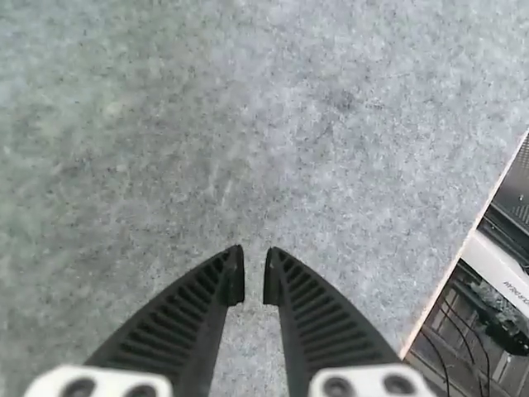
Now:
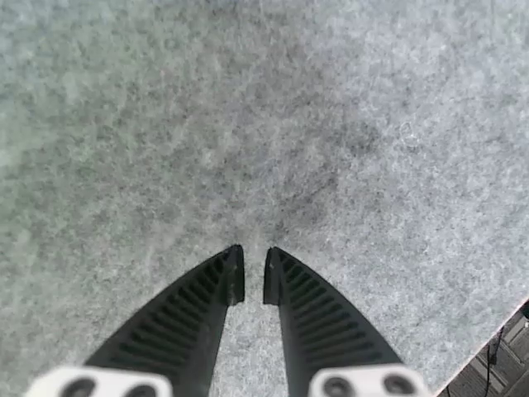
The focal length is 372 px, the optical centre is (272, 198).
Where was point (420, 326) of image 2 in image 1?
[409, 233]
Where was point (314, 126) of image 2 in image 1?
[311, 92]
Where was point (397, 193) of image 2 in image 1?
[374, 136]
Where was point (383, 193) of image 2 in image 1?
[365, 136]
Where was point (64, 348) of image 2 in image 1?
[150, 258]
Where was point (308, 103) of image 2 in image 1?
[305, 78]
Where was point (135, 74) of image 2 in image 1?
[192, 60]
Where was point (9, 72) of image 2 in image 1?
[108, 58]
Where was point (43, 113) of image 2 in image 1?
[132, 85]
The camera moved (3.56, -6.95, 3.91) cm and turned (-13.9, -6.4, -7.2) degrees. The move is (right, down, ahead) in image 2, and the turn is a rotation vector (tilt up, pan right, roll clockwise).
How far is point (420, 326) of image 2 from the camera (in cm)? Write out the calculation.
Match in image 1: (409, 233)
Lens distortion: small
Corrected for the turn = (409, 233) rotated by (13.9, 6.4, 7.2) degrees = (459, 162)
Shift in y = 162 - 326 = -164 px
Pixels from centre = 162 - 198 = -36 px
Depth = (focal length * move down - pixels from centre * move ahead) / shift = (372 * (-6.95) - (-36) * 3.91) / (-164) = (-2585.4 - (-140.76)) / (-164) = -2444.64 / (-164) = 14.9 cm
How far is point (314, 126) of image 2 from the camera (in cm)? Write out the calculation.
Match in image 1: (311, 92)
Lens distortion: small
Corrected for the turn = (311, 92) rotated by (13.9, 6.4, 7.2) degrees = (381, -9)
Shift in y = -9 - 126 = -135 px
Pixels from centre = -9 - 198 = -207 px
Depth = (focal length * move down - pixels from centre * move ahead) / shift = (372 * (-6.95) - (-207) * 3.91) / (-135) = (-2585.4 - (-809.37)) / (-135) = -1776.03 / (-135) = 13.2 cm
